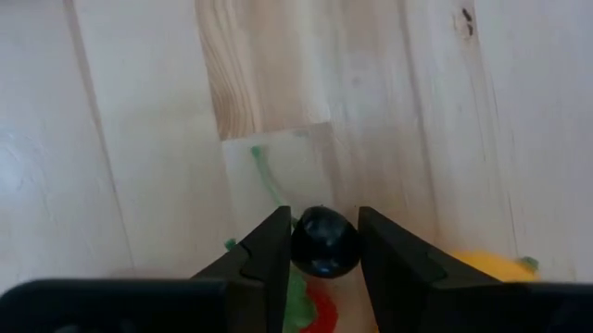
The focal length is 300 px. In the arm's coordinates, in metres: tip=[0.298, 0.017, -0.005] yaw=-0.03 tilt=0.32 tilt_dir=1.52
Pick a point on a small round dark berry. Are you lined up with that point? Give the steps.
Small round dark berry: pixel (323, 242)
Where the gripper would land: (326, 217)
Error right in the image ≈ -0.003 m
Error up in the image ≈ -0.006 m
Image right, in the arm's axes = (cos(yaw), sin(yaw)) = (cos(-0.03), sin(-0.03)) = (1.000, -0.030)
Image up, in the arm's axes = (-sin(yaw), cos(yaw)) = (0.030, 1.000)
Move = error right × image right + error up × image up = -0.003 × (1.000, -0.030) + (-0.006) × (0.030, 1.000) = (-0.003, -0.006) m
New position = tip + move = (0.298, 0.017) + (-0.003, -0.006) = (0.295, 0.011) m
Length of the move = √((-0.003)² + (-0.006)²) = 0.007 m
Lined up (within 0.02 m)? 0.007 < 0.02, so yes
